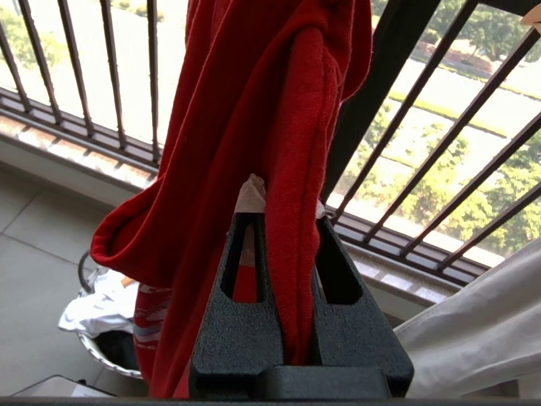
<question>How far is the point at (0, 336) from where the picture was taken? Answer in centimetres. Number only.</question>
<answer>114.5</answer>
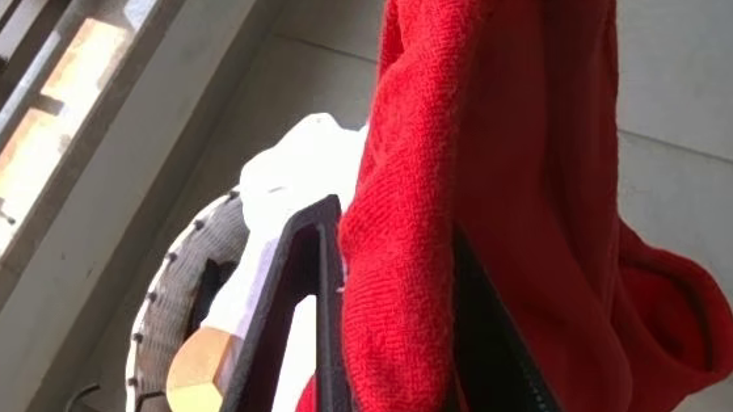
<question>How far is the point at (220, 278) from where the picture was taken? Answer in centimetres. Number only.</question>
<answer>81.7</answer>
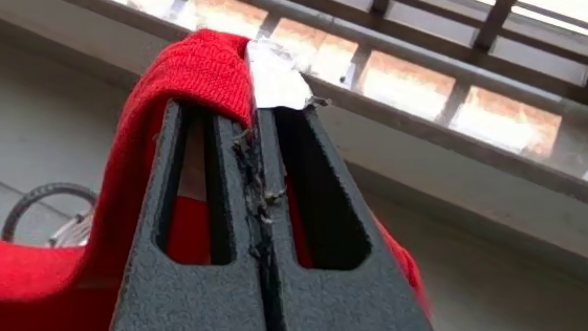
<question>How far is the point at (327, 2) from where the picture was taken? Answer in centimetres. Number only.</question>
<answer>87.5</answer>
